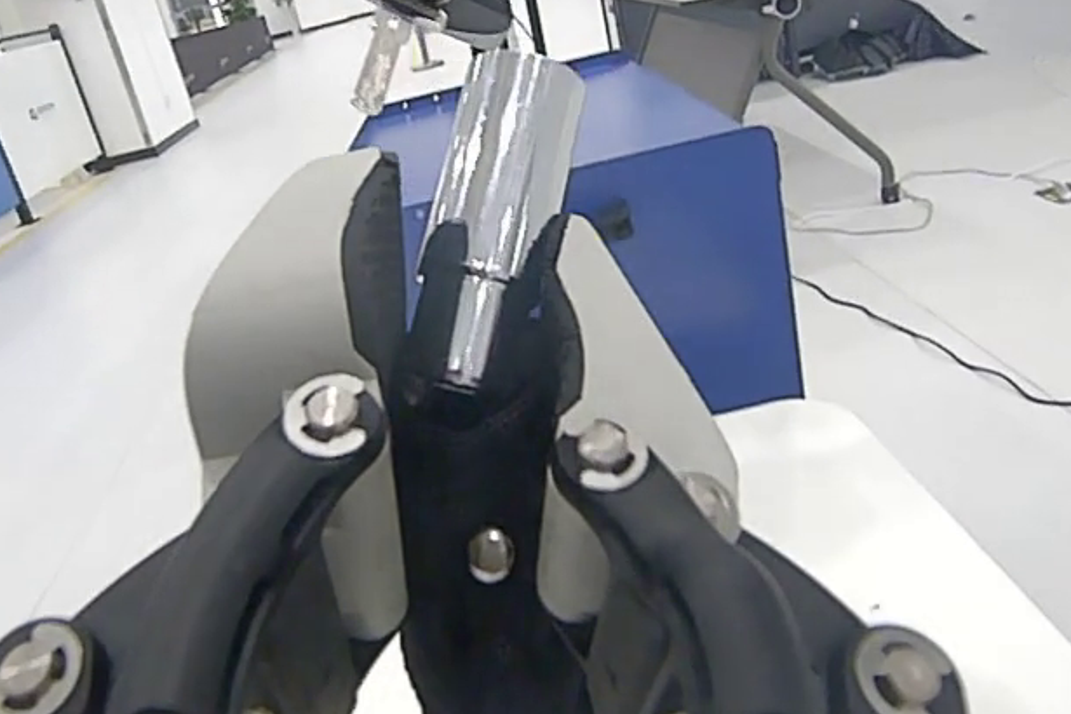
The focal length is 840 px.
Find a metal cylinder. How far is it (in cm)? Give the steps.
Pixel: (504, 171)
Opposite edges: (431, 203), (541, 232)
Apparent size = sqrt((541 - 431)^2 + (232 - 203)^2) = 114 px
Real size: about 1.7 cm
Distance from the camera = focal length * real size / apparent size = 840 * 1.7 / 114 = 12.5 cm
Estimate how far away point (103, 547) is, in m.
1.75
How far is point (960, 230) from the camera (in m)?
2.25
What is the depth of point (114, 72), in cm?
597.9
